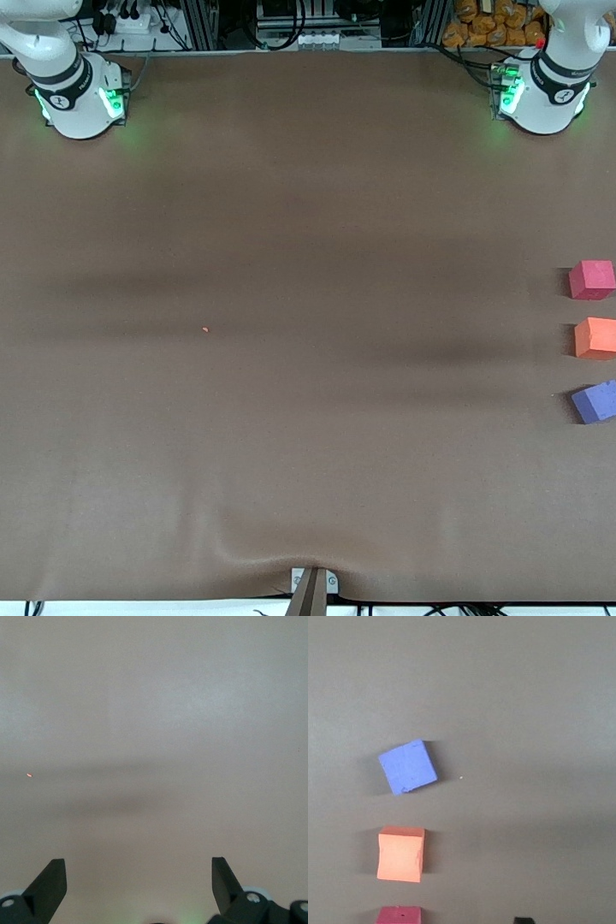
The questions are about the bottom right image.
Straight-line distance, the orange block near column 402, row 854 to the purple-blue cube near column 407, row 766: 4.7 in.
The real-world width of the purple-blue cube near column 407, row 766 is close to 2.5 in.
